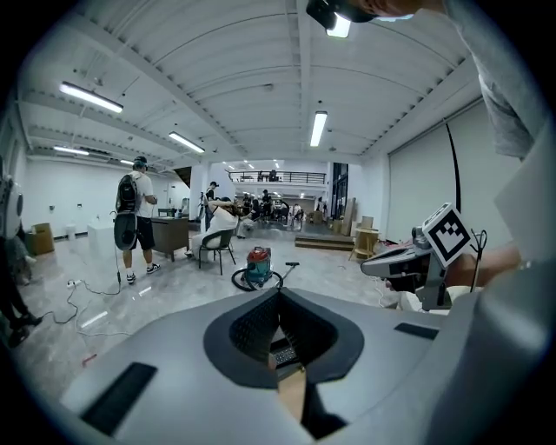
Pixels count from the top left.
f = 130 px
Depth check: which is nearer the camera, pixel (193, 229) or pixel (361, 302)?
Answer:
pixel (361, 302)
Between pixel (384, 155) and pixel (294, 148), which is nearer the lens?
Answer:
pixel (384, 155)
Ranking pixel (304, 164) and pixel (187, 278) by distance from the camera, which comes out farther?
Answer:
pixel (304, 164)
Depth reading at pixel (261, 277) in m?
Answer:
1.65
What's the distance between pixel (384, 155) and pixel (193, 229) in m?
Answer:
6.57
